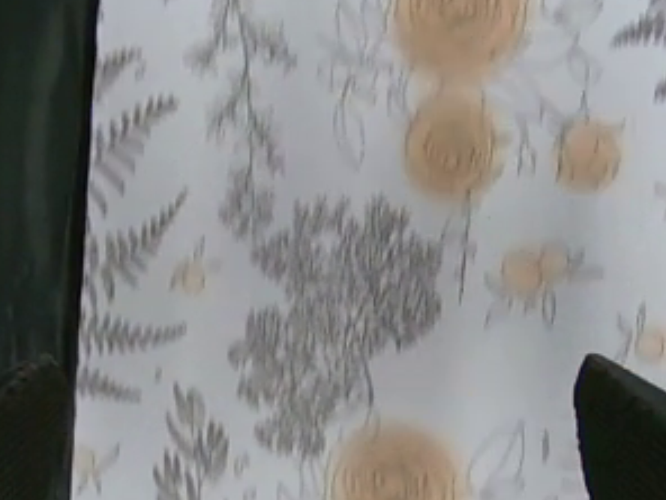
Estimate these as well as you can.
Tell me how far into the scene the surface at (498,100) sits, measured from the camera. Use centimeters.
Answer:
26.0 centimetres.
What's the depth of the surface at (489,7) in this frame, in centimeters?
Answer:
25.8 centimetres.
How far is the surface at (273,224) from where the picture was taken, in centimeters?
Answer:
27.5 centimetres.
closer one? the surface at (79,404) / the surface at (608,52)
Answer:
The surface at (608,52).
